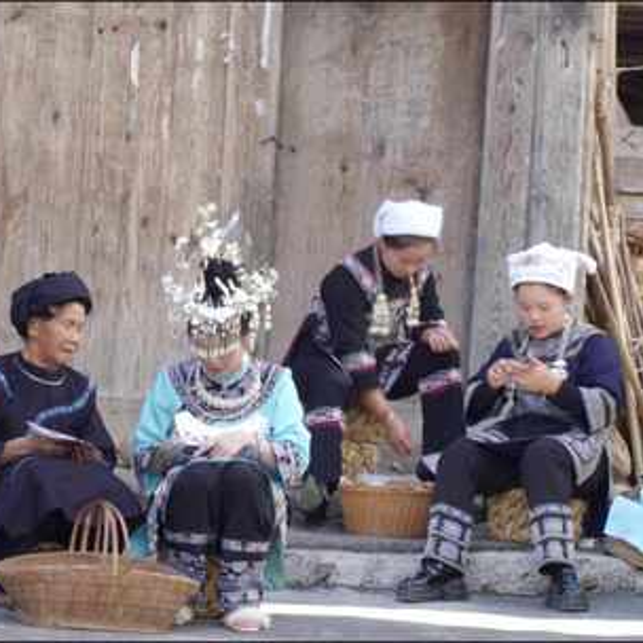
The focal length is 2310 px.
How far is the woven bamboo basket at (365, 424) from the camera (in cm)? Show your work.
Opposite edges: (344, 430), (385, 430)
Real size ≈ 16.8 cm
Apparent size = 385 − 344 = 41 px
Depth = focal length × real size / apparent size = 2310 × 16.8 / 41 = 946.5 cm
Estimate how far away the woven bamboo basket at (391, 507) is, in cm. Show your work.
Opposite edges: (340, 506), (430, 506)
Real size ≈ 34.2 cm
Apparent size = 430 − 340 = 90 px
Depth = focal length × real size / apparent size = 2310 × 34.2 / 90 = 877.8 cm
